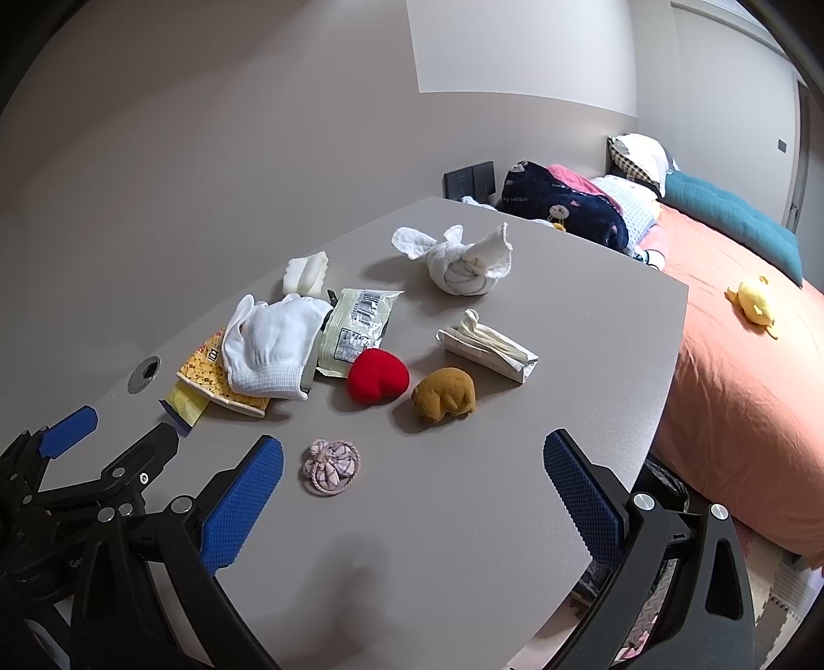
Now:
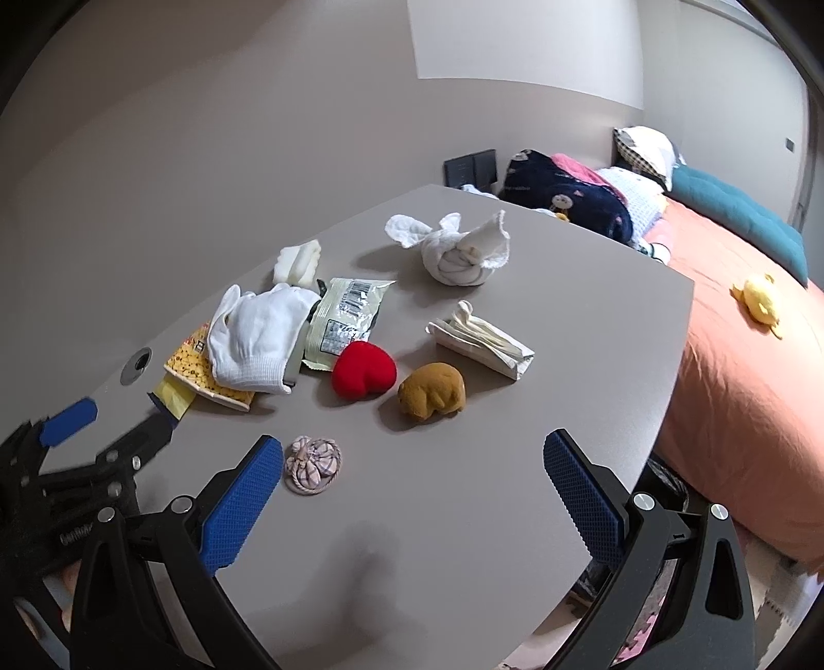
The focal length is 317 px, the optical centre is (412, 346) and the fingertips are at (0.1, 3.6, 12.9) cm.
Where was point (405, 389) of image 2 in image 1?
[419, 393]
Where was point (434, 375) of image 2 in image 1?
[447, 379]
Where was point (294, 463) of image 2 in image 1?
[313, 465]
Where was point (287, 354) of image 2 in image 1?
[303, 361]
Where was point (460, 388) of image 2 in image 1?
[470, 391]
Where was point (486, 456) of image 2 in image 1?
[496, 455]
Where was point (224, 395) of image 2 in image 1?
[239, 401]
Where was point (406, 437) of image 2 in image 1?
[419, 439]
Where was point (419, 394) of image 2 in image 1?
[433, 397]
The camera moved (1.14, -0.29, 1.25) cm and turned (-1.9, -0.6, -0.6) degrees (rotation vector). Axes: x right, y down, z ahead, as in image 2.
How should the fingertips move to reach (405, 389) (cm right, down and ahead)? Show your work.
Match in image 1: (419, 393)
Lens distortion: small
Corrected for the turn = (419, 393) rotated by (1.9, 0.6, 0.6) degrees = (422, 382)
Parallax in x = 422 - 405 = 17 px
Pixels from centre = 422 - 412 = 10 px
Depth = (focal length * move right - pixels from centre * move ahead) / parallax = (317 * 1.14 - 10 * 1.25) / 17 = (361.38 - 12.5) / 17 = 348.88 / 17 = 20.5 cm
Right of the camera = (x - centre x) * depth / focal length = (405 - 412) * 20.5 / 317 = -0.5 cm
Down from the camera = (y - centre y) * depth / focal length = (389 - 346) * 20.5 / 317 = 2.8 cm
From the fingertips = (right, down, depth) - fingertips = (-0.5, 2.8, 20.5) - (0.1, 3.6, 12.9) = (-0.6, -0.8, 7.6) cm
If I closed now, would that point be between the fingertips? no
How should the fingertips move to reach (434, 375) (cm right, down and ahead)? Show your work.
Match in image 1: (447, 379)
Lens distortion: small
Corrected for the turn = (447, 379) rotated by (1.9, 0.6, 0.6) degrees = (450, 369)
Parallax in x = 450 - 434 = 16 px
Pixels from centre = 450 - 412 = 38 px
Depth = (focal length * move right - pixels from centre * move ahead) / parallax = (317 * 1.14 - 38 * 1.25) / 16 = (361.38 - 47.5) / 16 = 313.88 / 16 = 19.6 cm
Right of the camera = (x - centre x) * depth / focal length = (434 - 412) * 19.6 / 317 = 1.4 cm
Down from the camera = (y - centre y) * depth / focal length = (375 - 346) * 19.6 / 317 = 1.8 cm
From the fingertips = (right, down, depth) - fingertips = (1.4, 1.8, 19.6) - (0.1, 3.6, 12.9) = (1.3, -1.8, 6.7) cm
If I closed now, would that point be between the fingertips? no
